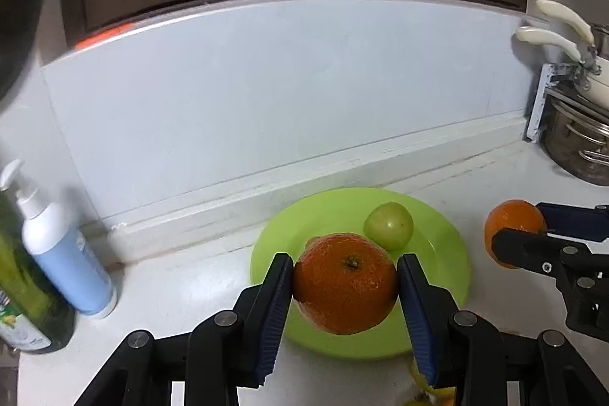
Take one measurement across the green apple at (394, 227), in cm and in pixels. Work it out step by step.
Physical size ~ 4.8 cm
Endpoints: (371, 212), (410, 238)
Apparent size = sqrt((410 - 371)**2 + (238 - 212)**2) = 47 px
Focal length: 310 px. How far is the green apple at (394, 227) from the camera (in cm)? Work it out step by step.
Distance from the camera = focal length * physical size / apparent size = 310 * 4.8 / 47 = 31.7 cm
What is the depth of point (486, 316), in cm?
24.8
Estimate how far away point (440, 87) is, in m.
0.396
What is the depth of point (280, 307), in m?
0.092
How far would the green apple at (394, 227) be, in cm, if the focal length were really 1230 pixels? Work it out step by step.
Distance from the camera = focal length * physical size / apparent size = 1230 * 4.8 / 47 = 125.6 cm
